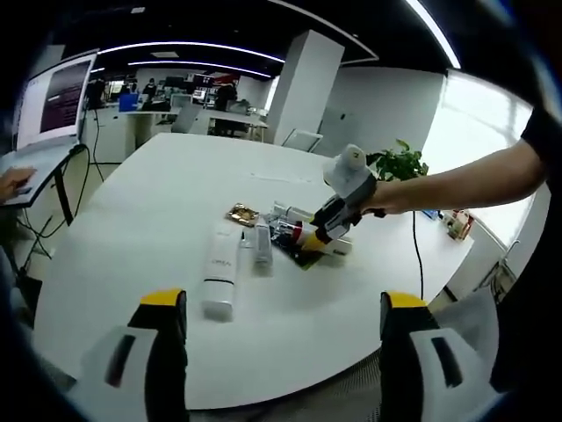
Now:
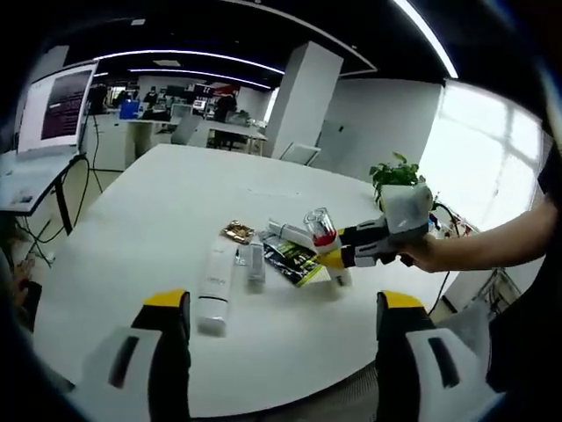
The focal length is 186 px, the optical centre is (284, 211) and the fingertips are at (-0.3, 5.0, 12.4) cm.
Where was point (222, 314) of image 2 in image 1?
[229, 297]
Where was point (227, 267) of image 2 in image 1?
[233, 250]
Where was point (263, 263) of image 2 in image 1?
[270, 245]
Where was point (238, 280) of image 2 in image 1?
[244, 262]
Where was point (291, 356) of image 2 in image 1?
[299, 342]
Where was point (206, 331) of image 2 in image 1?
[212, 316]
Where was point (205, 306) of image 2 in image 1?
[211, 289]
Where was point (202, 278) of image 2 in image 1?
[206, 261]
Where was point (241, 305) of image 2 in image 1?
[247, 288]
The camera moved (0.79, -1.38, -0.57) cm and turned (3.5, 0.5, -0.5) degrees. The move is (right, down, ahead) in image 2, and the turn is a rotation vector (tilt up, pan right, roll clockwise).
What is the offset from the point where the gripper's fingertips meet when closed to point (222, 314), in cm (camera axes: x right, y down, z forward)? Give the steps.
In image 1: (229, 297)
Lens distortion: too large to triangulate
Depth: about 20.2 cm
Right of the camera: about -7.9 cm
Down from the camera: about 13.2 cm
From the fingertips = (right, down, depth) - fingertips = (-7.9, 13.2, 20.2) - (-0.3, 5.0, 12.4) = (-7.6, 8.2, 7.8) cm
Between the fingers? no
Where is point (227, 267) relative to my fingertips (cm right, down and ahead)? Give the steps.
In image 1: (233, 250)
Lens distortion: small
With the camera's turn undone = (233, 250) rotated by (-3.5, -0.5, 0.5) degrees = (230, 262)
Parallax in y = 262 - 267 = -5 px, too small to triangulate
Depth: about 28.4 cm
Right of the camera: about -9.3 cm
Down from the camera: about 9.3 cm
From the fingertips = (right, down, depth) - fingertips = (-9.3, 9.3, 28.4) - (-0.3, 5.0, 12.4) = (-9.0, 4.3, 16.0) cm
Between the fingers? no
